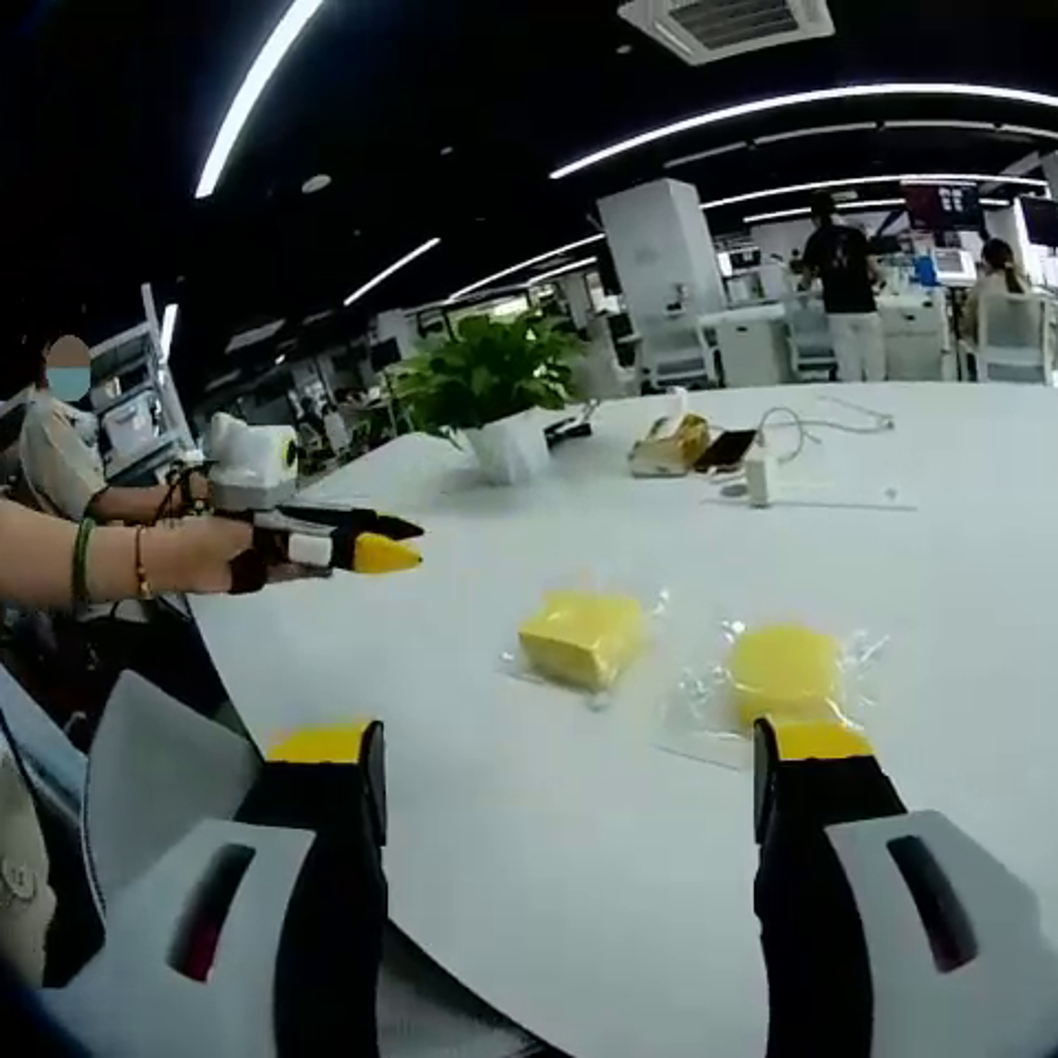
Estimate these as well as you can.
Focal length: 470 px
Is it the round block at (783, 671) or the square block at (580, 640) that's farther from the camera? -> The square block is deeper.
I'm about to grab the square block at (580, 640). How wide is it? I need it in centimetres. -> Maybe 10.3 centimetres.
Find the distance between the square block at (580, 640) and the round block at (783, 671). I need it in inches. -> Approximately 6.2 inches.
